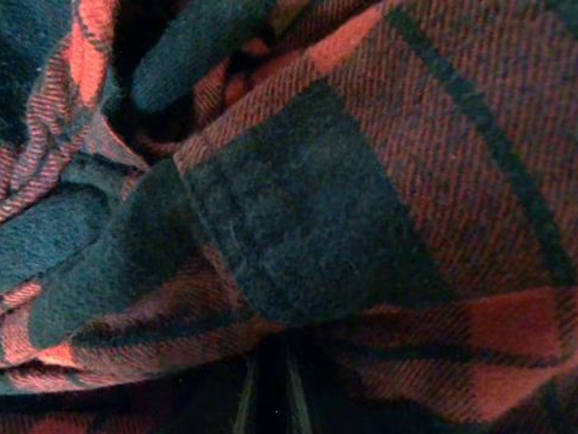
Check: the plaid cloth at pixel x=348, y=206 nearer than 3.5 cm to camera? no
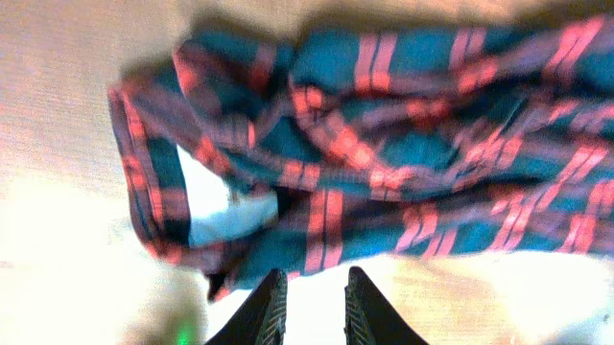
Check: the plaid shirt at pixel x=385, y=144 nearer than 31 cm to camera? yes
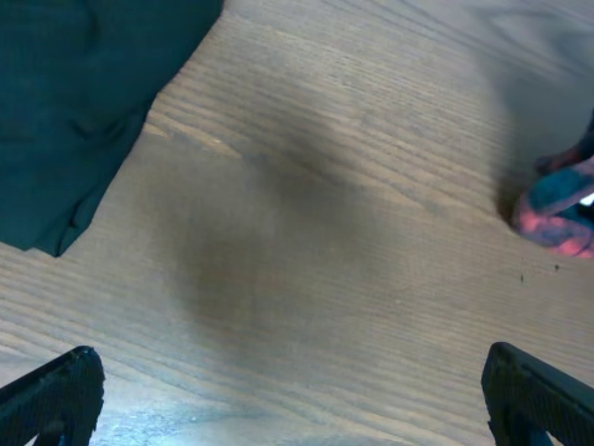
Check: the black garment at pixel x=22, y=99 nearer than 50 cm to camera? yes
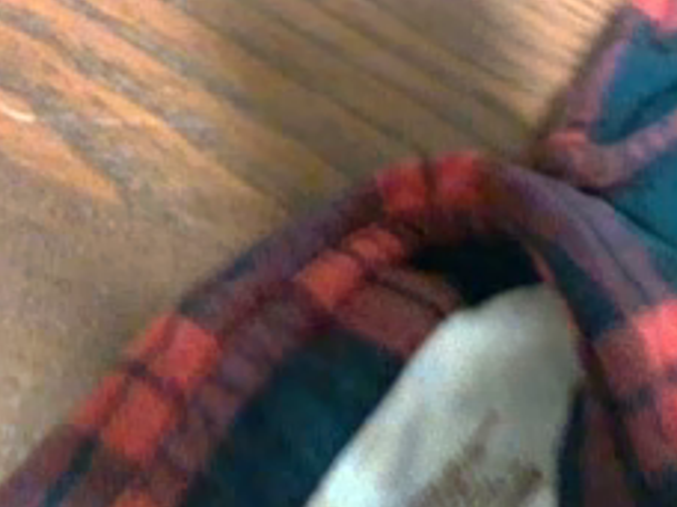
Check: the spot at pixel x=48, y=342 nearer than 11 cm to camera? no
